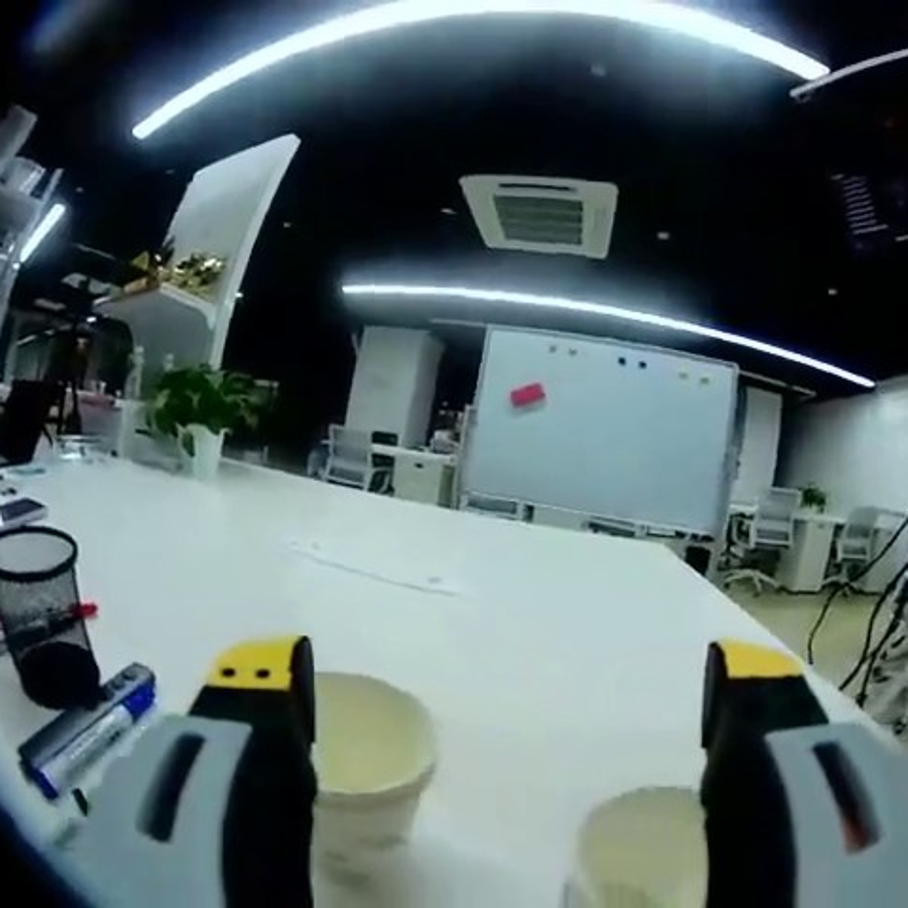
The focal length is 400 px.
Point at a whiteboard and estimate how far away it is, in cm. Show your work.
Location: (623, 439)
Edge pixels: (589, 513), (619, 343)
Span in pixels = √((619 - 589)² + (513 - 343)²) = 173 px
Actual span ≈ 59.0 cm
Depth = focal length · actual span / span in pixels = 400 · 59.0 / 173 = 136.4 cm
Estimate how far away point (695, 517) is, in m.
1.257
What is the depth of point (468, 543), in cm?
79.0
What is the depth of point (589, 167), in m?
1.940
